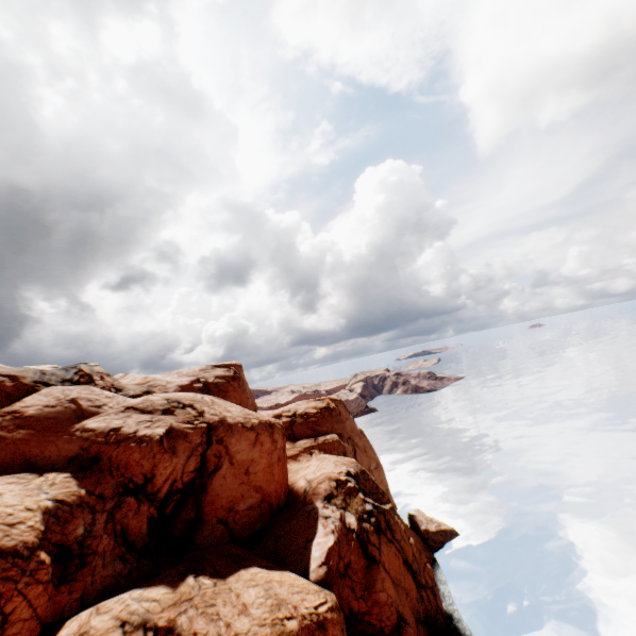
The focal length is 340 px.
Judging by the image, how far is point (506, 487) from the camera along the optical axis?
5319 centimetres

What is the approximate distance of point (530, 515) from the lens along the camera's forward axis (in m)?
45.0

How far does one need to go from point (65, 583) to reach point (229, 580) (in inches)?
320

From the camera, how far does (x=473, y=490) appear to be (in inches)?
2143

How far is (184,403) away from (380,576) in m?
20.2

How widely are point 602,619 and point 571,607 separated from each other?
2.19 meters

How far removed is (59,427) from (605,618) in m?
46.1

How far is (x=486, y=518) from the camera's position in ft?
152

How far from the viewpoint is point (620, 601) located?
30.2 m

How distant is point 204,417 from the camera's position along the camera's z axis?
2851 centimetres

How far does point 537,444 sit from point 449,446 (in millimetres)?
16782

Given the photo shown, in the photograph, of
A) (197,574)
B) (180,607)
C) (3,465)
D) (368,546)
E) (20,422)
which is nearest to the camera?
(180,607)

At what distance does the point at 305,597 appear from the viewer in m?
19.2

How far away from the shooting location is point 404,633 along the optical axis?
23.9 metres

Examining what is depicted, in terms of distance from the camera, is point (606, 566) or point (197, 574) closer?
point (197, 574)

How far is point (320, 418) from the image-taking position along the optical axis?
164 ft

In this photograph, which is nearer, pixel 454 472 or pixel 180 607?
pixel 180 607

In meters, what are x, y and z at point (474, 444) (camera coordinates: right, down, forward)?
(33.58, 27.37, 73.72)

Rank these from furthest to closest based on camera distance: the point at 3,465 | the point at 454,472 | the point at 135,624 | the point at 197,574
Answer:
the point at 454,472 > the point at 3,465 > the point at 197,574 > the point at 135,624

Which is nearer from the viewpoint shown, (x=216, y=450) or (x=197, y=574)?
(x=197, y=574)

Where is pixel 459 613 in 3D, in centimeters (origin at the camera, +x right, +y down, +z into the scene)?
(1346, 2823, 3258)

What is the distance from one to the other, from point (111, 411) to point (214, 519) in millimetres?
11634

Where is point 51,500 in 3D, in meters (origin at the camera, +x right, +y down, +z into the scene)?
(-14.46, 9.95, 18.11)
